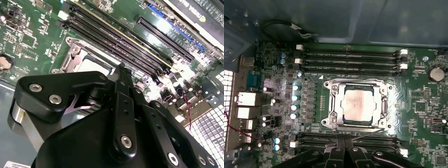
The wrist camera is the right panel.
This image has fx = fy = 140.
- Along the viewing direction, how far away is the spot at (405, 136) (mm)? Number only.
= 199
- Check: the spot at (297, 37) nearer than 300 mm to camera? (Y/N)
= Y
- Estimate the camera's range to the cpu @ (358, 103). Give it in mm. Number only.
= 196
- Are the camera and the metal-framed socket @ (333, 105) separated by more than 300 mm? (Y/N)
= N
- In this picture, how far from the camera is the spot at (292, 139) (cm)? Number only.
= 18.4
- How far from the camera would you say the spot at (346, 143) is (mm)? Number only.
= 131
